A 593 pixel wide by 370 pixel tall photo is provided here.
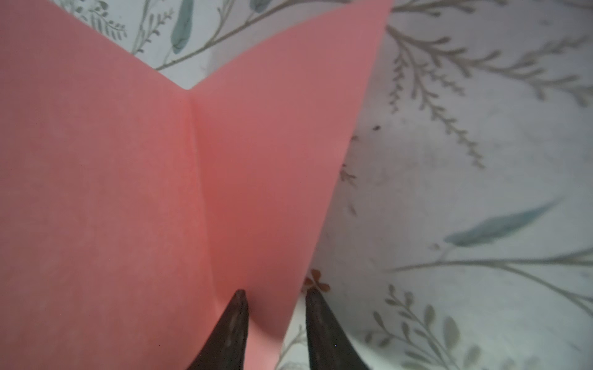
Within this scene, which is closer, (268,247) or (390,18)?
(390,18)

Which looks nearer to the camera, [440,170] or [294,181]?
[440,170]

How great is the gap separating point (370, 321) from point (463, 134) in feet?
0.245

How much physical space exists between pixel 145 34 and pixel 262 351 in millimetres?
186

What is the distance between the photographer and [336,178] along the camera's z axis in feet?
0.279

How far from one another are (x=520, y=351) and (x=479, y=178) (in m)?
0.053

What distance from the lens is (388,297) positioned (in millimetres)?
82

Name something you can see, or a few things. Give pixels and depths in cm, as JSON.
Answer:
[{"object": "floral table", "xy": [481, 160], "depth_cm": 6.4}]

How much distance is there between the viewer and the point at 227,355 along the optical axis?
6.1 cm

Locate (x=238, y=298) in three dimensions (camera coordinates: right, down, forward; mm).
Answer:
(-17, 45, 86)

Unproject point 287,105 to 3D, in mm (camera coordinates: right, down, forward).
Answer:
(3, -31, 89)

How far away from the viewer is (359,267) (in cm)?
8.6

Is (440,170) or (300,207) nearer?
(440,170)

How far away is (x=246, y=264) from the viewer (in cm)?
10.6

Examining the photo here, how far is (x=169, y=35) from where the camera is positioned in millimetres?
118

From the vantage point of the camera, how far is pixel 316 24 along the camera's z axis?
0.081 m

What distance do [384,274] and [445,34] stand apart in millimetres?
80

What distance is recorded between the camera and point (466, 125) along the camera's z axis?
0.213ft
